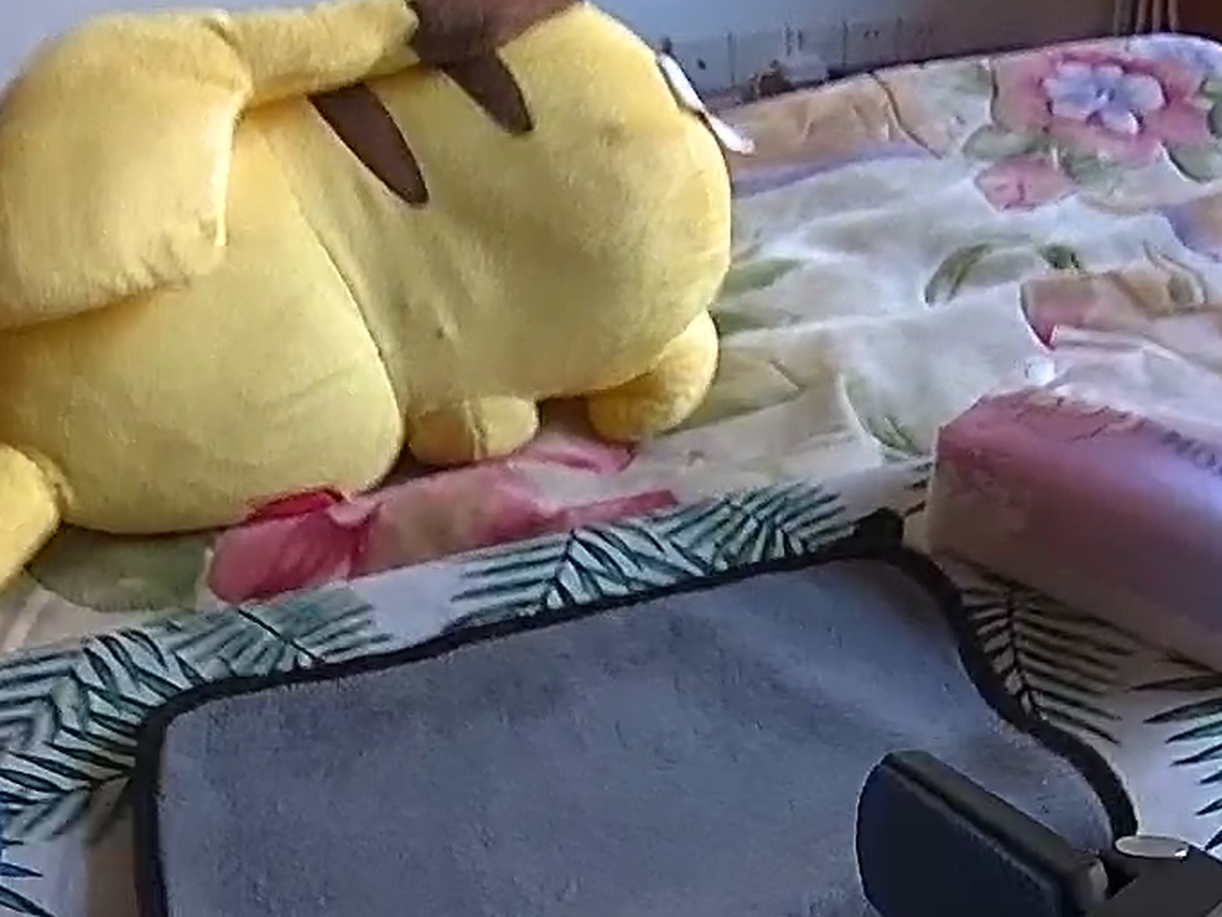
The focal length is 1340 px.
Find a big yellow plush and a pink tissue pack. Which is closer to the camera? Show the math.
Big yellow plush: pixel (338, 291), depth ≈ 57.2 cm
Pink tissue pack: pixel (1136, 524), depth ≈ 42.6 cm
Depths: 42.6 < 57.2
Closer to the camera: pink tissue pack
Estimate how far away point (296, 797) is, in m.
0.416
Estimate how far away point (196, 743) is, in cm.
44.1
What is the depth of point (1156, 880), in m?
0.086
